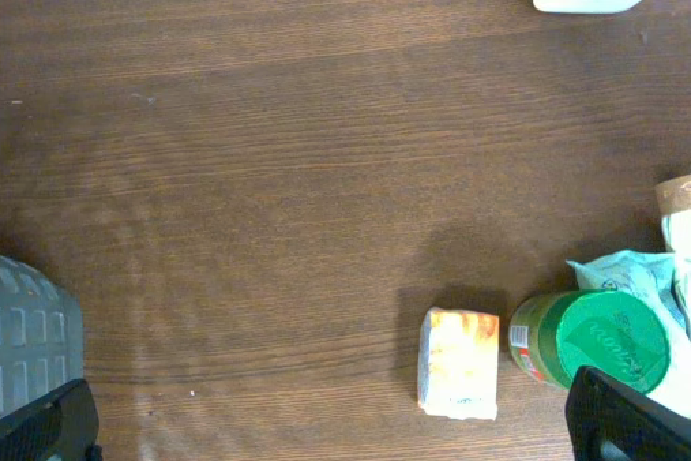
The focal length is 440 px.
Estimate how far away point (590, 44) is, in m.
0.385
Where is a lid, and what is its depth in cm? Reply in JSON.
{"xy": [612, 338], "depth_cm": 26.2}
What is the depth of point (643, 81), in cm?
37.7
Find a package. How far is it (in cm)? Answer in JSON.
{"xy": [458, 363], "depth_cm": 31.7}
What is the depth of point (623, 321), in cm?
26.3
